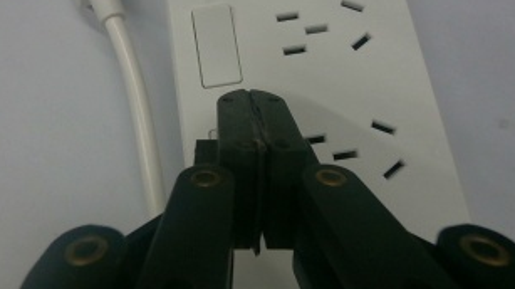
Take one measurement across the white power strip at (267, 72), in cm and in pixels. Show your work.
Physical span ≈ 8.3 cm
Endpoints: (176, 83), (419, 54)
Span in the image = √((419 - 176)² + (83 - 54)²) = 245 px
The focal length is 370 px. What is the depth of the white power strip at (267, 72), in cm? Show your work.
Depth = focal length × physical span / span in the image = 370 × 8.3 / 245 = 12.5 cm
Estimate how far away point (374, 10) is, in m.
0.127
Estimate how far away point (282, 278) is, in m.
0.088
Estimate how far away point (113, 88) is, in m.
0.152
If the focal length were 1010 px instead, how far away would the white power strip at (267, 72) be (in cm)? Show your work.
Depth = focal length × physical span / span in the image = 1010 × 8.3 / 245 = 34.2 cm
